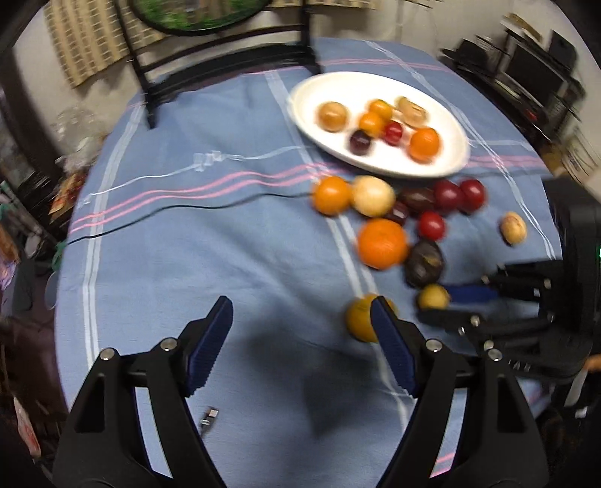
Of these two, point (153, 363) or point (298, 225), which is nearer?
point (153, 363)

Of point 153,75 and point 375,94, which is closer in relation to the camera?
point 375,94

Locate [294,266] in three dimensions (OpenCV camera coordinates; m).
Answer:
(-0.005, 0.025, 0.203)

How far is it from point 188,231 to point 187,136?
175mm

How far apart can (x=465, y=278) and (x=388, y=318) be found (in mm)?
164

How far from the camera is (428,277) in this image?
0.579ft

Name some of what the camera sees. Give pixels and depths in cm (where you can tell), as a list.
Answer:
- yellow-orange fruit [357,319]: 15.9 cm
- white oval plate [312,94]: 29.9 cm
- small yellow-green fruit [434,296]: 16.3 cm
- thin black cable [171,207]
- black chair [225,64]: 34.6 cm

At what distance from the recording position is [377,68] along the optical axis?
14.88 inches

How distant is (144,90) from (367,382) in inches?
21.54

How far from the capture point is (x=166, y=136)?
0.990ft

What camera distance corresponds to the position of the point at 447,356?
61mm

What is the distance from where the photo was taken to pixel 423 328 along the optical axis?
0.172 meters

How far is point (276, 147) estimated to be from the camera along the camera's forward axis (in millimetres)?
272

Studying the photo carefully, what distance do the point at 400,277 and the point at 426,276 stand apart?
0.027 metres

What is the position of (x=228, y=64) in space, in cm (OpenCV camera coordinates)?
(-14.3, -34.7, 34.9)

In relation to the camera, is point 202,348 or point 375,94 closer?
point 202,348

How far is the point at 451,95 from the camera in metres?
0.339

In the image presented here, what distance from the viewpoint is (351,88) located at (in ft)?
1.054
